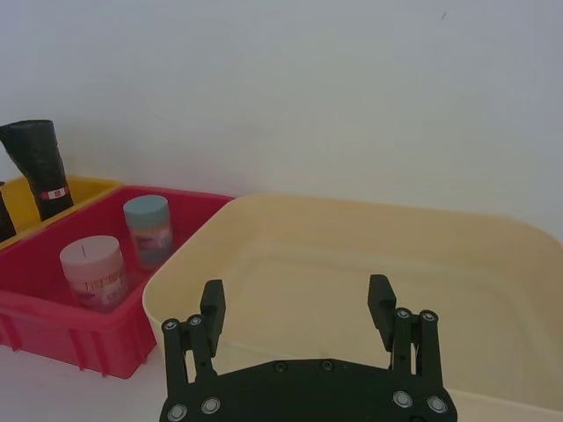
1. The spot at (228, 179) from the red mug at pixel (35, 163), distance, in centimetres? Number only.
No red mug in this image.
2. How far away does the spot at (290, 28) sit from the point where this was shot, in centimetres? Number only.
37
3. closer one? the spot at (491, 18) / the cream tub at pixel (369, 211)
spot at (491, 18)
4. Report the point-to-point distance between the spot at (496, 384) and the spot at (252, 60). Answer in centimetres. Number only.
39
